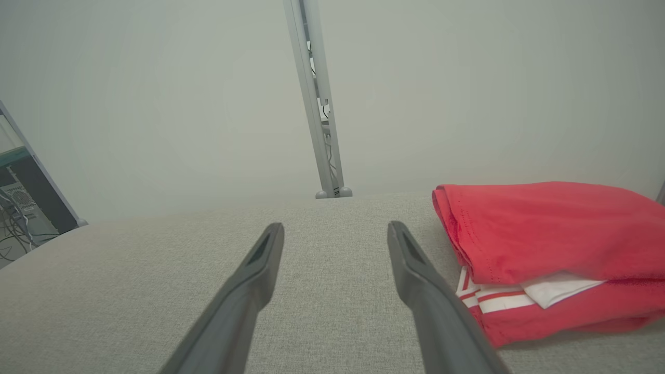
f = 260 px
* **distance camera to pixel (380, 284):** 25.7 cm
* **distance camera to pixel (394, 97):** 64.3 cm
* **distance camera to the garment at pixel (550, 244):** 20.1 cm
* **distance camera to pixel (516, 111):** 61.9 cm
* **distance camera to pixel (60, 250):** 47.2 cm
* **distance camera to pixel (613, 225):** 20.0 cm
